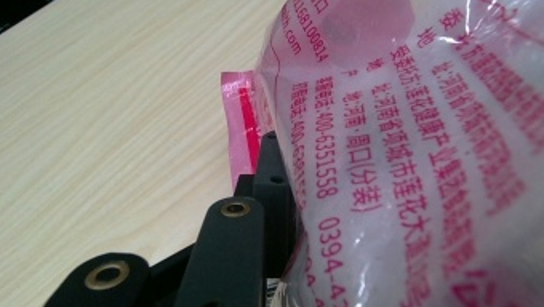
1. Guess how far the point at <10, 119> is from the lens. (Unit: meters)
The point at <10, 119> lies at roughly 0.296 metres from the camera.
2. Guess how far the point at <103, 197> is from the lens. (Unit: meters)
The point at <103, 197> lies at roughly 0.216 metres from the camera.
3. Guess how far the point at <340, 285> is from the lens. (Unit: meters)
The point at <340, 285> lies at roughly 0.064 metres from the camera.
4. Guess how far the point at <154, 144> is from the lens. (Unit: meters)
The point at <154, 144> lies at roughly 0.229 metres from the camera.
